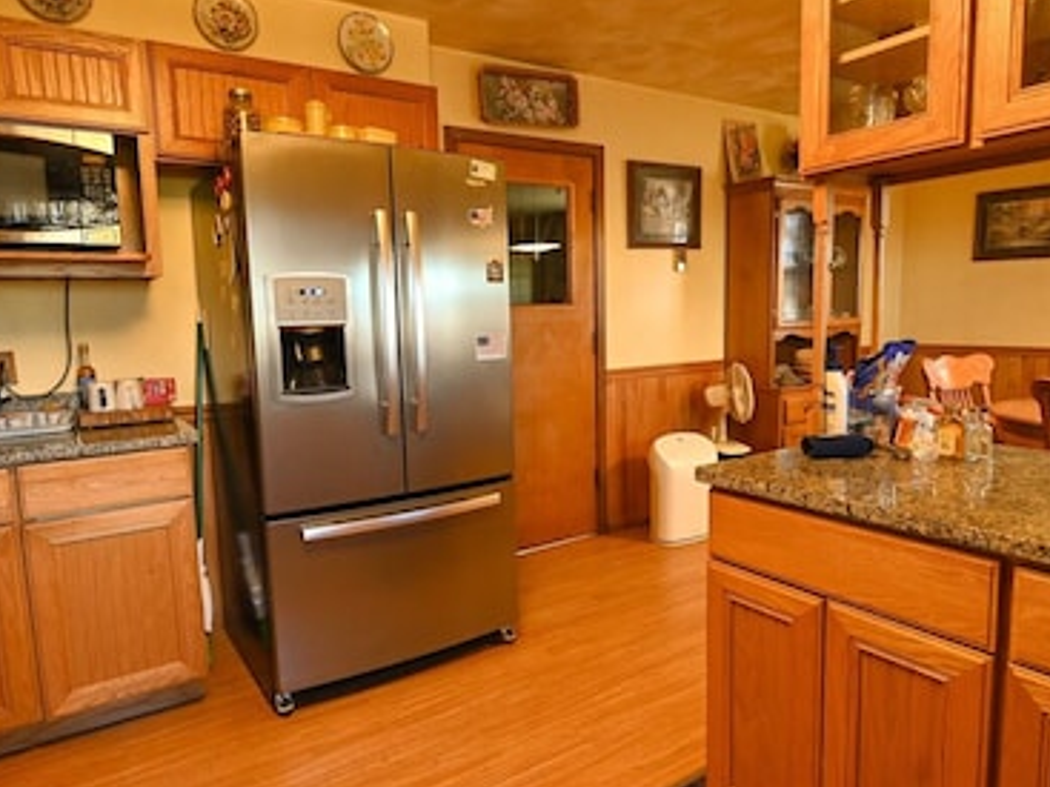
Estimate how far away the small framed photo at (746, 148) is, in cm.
432.8
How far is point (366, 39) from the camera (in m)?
2.854
